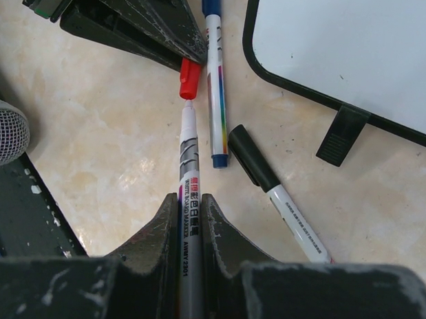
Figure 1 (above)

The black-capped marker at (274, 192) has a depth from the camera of 6.6 in.
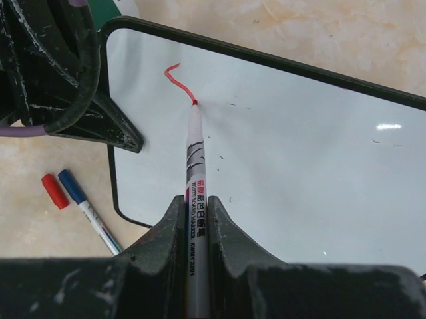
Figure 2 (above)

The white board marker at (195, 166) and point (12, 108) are 5.6 in apart.
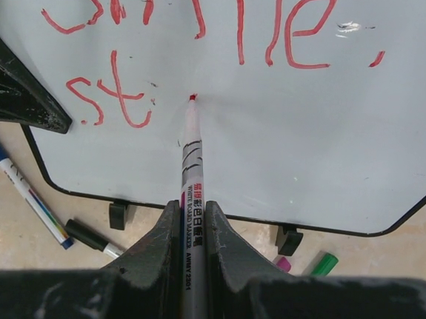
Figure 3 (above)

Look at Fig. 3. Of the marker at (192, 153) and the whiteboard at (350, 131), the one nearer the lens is the marker.
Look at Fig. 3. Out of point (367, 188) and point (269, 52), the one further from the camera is point (367, 188).
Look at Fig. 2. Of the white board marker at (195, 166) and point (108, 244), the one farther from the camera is point (108, 244).
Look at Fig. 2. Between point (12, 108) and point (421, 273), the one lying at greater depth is point (421, 273).
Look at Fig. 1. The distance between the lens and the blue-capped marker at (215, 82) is 7.3 in.
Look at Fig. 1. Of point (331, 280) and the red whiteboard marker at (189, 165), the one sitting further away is the red whiteboard marker at (189, 165).
